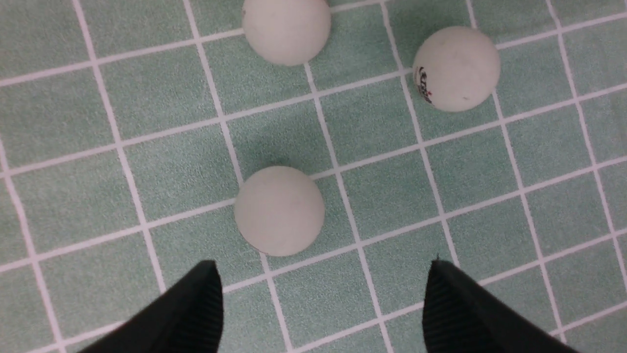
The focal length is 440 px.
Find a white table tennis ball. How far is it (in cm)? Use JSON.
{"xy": [458, 60], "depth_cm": 20.1}
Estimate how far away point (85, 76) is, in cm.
20.3
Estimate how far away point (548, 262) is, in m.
0.24
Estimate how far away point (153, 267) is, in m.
0.20
